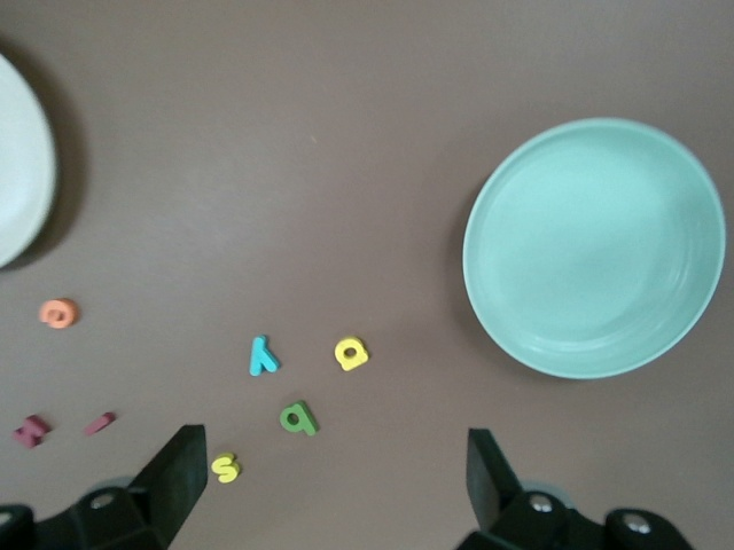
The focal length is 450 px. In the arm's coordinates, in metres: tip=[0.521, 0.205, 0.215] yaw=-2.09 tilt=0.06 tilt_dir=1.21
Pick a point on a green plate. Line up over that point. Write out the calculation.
Green plate: at (595, 246)
Going straight down, the gripper lands at: (370, 315)
Gap right in the image ≈ 0.184 m
Gap up in the image ≈ 0.055 m
Image right, in the arm's axes = (cos(yaw), sin(yaw)) = (cos(-2.09), sin(-2.09)) = (-0.496, -0.868)
Image up, in the arm's axes = (-sin(yaw), cos(yaw)) = (0.868, -0.496)
Move = gap right × image right + gap up × image up = 0.184 × (-0.496, -0.868) + 0.055 × (0.868, -0.496) = (-0.044, -0.187) m
New position = tip + move = (0.521, 0.205) + (-0.044, -0.187) = (0.477, 0.018) m
Length of the move = √((-0.044)² + (-0.187)²) = 0.192 m
Lined up to begin with (within 0.02 m)? 0.192 ≥ 0.02, so no
